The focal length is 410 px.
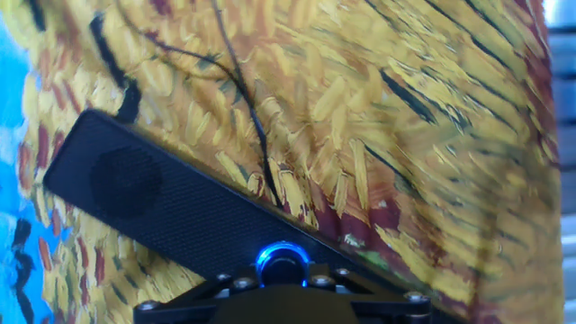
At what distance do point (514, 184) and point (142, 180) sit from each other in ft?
0.97

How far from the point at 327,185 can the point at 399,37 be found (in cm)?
13.4

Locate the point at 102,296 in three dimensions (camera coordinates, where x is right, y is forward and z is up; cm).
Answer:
(-14.2, 30.8, -10.4)

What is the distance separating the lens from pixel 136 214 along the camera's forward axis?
0.26 metres

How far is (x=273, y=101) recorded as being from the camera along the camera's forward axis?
318mm

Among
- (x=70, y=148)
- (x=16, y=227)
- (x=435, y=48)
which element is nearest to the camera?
(x=70, y=148)

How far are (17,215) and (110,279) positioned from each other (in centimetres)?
8.2

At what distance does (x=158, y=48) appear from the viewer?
307 mm

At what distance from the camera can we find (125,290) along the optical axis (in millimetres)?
310

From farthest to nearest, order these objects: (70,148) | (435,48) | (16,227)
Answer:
(435,48), (16,227), (70,148)

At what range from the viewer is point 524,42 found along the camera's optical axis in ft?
1.12

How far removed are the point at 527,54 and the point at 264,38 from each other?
0.727 feet

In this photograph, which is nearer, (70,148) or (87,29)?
(70,148)

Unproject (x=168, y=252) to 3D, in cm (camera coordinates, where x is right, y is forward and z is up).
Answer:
(-7.9, 26.3, -6.1)

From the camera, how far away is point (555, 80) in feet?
1.14

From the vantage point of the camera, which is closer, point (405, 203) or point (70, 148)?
point (70, 148)

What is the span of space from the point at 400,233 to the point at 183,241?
0.17m

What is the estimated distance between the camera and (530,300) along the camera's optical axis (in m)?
0.35

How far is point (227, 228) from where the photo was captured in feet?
0.87

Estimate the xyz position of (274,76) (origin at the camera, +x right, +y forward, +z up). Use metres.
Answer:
(-0.013, 0.318, 0.064)

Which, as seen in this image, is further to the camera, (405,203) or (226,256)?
(405,203)

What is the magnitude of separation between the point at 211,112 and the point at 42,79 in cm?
12.3

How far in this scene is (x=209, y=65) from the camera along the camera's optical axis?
312 millimetres
